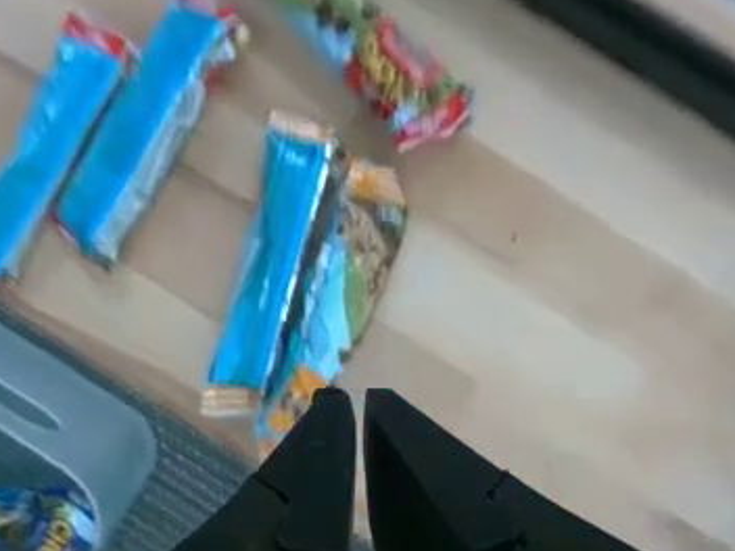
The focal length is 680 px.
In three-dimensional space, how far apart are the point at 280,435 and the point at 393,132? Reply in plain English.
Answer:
The Euclidean distance from the point at 280,435 to the point at 393,132 measures 13.4 centimetres.
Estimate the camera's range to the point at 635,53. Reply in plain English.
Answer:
The photo places the point at 635,53 at a depth of 27.6 centimetres.
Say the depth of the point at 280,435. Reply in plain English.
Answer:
The point at 280,435 sits 28.4 centimetres from the camera.
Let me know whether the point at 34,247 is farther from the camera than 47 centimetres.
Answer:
No
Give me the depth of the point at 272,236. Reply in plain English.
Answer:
The estimated depth of the point at 272,236 from the camera is 28.0 centimetres.
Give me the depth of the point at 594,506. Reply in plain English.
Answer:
From where the picture was taken, the point at 594,506 is about 30.9 centimetres away.
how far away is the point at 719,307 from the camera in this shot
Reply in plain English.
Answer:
The photo places the point at 719,307 at a depth of 29.5 centimetres.
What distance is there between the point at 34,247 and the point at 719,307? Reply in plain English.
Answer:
The point at 719,307 lies at a distance from the point at 34,247 of about 30.6 centimetres.
